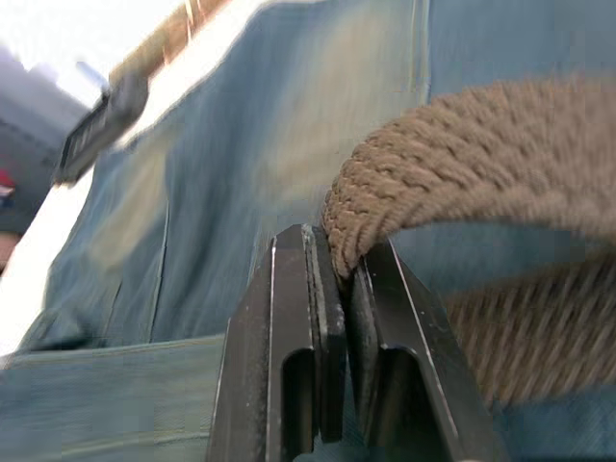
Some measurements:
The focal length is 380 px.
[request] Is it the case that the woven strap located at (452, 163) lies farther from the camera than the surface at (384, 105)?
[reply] no
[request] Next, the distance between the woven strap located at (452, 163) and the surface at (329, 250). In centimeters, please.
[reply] The surface at (329, 250) lies at a distance from the woven strap located at (452, 163) of about 2.8 centimeters.
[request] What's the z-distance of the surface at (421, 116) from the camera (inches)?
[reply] The distance from the camera to the surface at (421, 116) is 2.8 inches.
